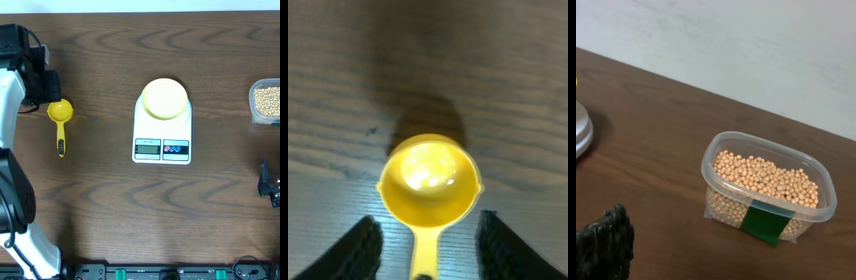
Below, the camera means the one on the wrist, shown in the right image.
Are the gripper fingertips closer than 13cm to the beans at pixel (766, 178)?
A: No
B: Yes
Answer:
A
